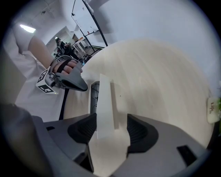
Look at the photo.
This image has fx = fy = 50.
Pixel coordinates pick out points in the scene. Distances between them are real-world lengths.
the spot at 96,100 / the spot at 133,134 distance:
146 mm
the spot at 90,89 / the spot at 143,74 distance:
203 mm
the spot at 67,99 / the spot at 103,65 distance:
278 mm
